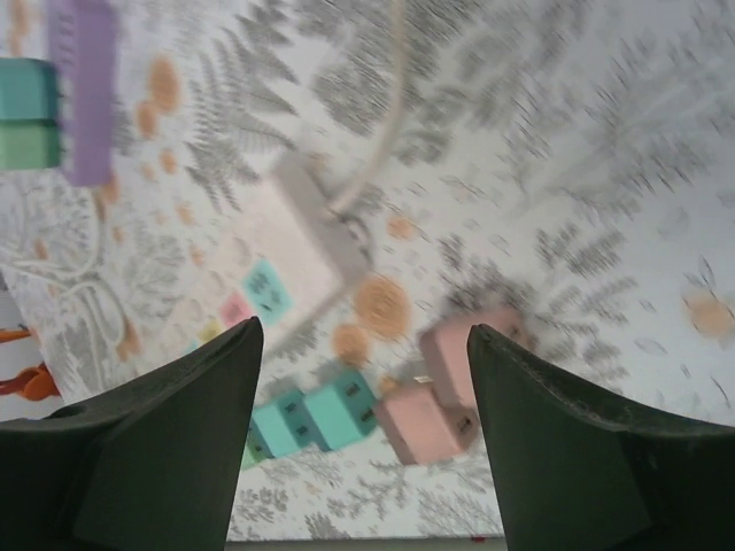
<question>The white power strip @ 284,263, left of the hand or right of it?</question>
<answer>Left.</answer>
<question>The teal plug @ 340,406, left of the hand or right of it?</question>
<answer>Left.</answer>
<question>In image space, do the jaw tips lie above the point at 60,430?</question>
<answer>Yes.</answer>
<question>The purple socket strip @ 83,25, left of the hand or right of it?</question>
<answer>Left.</answer>
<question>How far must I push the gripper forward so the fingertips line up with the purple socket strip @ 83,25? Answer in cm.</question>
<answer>28 cm.</answer>
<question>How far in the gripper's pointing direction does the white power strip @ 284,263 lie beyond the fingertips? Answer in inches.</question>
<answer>4 in.</answer>
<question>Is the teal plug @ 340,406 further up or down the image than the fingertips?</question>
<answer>Down.</answer>
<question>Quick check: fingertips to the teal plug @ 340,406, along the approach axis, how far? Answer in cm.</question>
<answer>3 cm.</answer>
